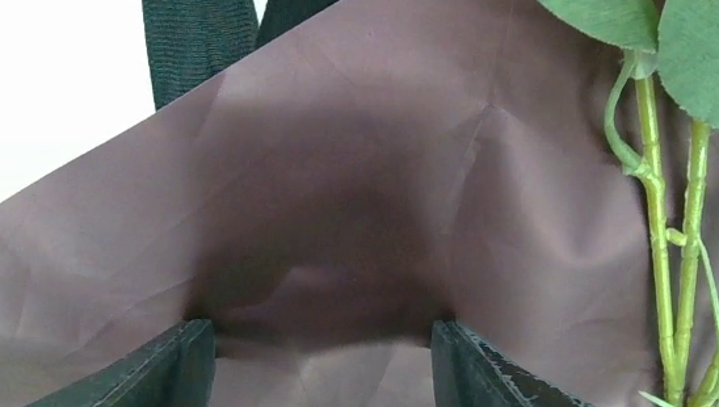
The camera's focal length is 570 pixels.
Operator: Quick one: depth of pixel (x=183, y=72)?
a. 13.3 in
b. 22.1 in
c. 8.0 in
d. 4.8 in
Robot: d. 4.8 in
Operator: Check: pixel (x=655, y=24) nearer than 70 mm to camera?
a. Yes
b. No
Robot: b. No
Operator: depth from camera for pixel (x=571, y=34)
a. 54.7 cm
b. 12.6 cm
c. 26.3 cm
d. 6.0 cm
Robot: b. 12.6 cm
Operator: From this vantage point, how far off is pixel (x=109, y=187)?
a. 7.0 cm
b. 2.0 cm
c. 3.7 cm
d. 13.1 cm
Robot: d. 13.1 cm
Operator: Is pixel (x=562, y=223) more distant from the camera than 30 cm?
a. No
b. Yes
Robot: a. No
